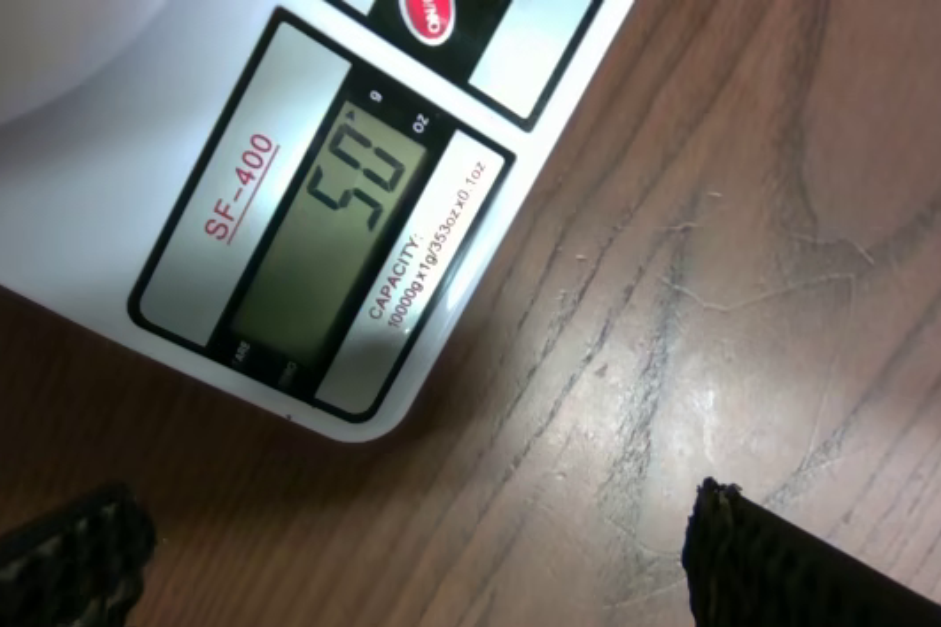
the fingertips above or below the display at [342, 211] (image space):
below
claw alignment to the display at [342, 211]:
left: 1.6 cm / up: 3.9 cm
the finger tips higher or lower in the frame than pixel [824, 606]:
higher
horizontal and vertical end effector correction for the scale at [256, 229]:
left: 3.4 cm / up: 3.7 cm
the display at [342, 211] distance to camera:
12.1 cm
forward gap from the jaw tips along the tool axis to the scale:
4.4 cm
